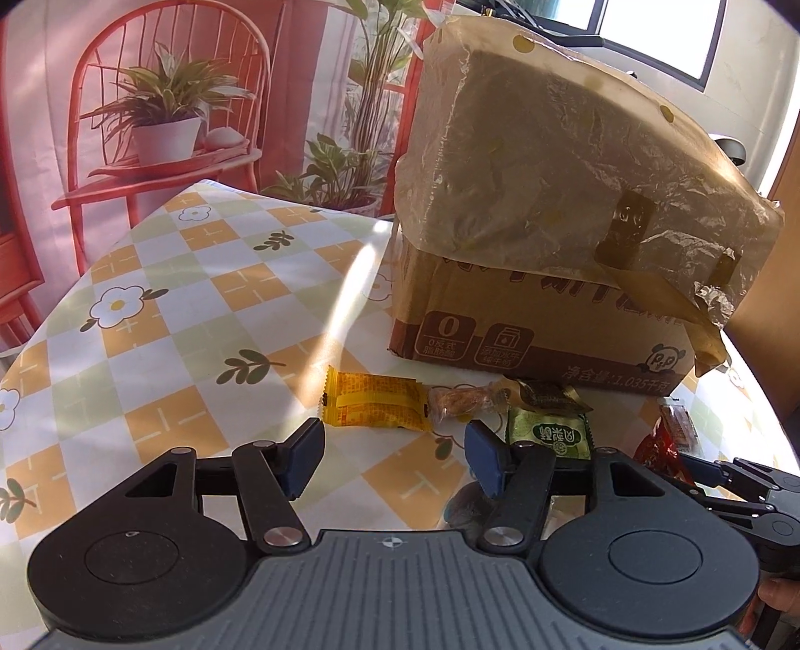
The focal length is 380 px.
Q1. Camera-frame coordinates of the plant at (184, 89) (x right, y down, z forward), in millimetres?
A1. (-376, -449, 482)

